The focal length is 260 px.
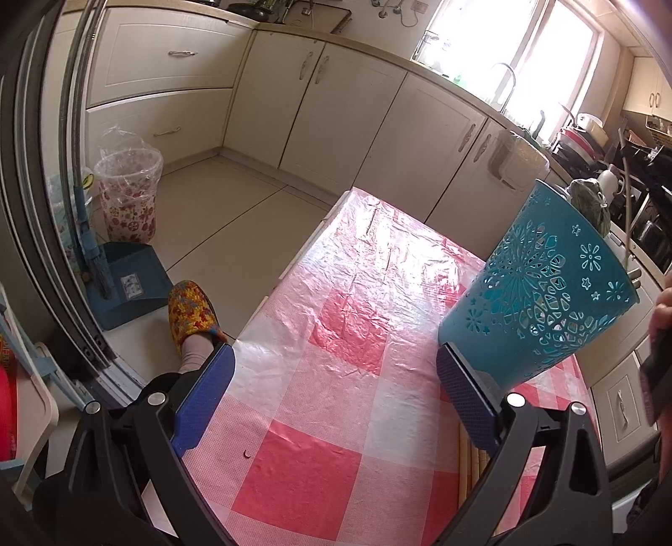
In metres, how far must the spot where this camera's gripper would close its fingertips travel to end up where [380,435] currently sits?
0.07

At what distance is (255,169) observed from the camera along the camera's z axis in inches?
48.46

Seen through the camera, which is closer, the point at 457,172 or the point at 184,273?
the point at 184,273

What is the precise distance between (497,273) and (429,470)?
0.15 m

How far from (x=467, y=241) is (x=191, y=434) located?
4.124 feet

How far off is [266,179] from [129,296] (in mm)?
897

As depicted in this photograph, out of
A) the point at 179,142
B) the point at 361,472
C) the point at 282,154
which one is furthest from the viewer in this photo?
the point at 282,154

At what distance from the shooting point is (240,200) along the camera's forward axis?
1.02m

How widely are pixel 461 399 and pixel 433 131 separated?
1.08 metres

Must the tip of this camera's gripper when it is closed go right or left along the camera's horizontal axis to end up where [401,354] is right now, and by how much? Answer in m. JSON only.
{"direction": "right", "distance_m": 0.052}

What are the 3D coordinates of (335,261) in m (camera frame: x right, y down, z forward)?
(0.001, -0.010, 0.229)

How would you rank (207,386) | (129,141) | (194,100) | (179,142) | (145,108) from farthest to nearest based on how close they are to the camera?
(179,142), (194,100), (145,108), (129,141), (207,386)

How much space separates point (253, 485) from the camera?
0.286ft

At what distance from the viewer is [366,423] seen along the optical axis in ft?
0.45

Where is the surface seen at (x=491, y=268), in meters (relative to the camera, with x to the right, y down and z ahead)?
(0.124, -0.004, 0.177)

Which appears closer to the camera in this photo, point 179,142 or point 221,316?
point 221,316

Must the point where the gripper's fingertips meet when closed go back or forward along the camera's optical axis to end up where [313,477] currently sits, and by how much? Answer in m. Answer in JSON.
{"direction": "back", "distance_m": 0.029}

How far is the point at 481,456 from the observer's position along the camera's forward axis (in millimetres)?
137

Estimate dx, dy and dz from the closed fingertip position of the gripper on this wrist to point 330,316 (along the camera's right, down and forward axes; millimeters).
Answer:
(-2, -3, 54)

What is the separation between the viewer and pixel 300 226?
3.425 ft

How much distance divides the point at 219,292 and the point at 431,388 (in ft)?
2.13

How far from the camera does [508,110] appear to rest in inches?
43.34

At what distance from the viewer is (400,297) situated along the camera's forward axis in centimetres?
23.5

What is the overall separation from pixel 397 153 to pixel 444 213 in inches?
13.57

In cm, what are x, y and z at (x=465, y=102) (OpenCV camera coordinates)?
(52.6, -68.1, 76.8)

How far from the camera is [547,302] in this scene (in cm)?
12.2
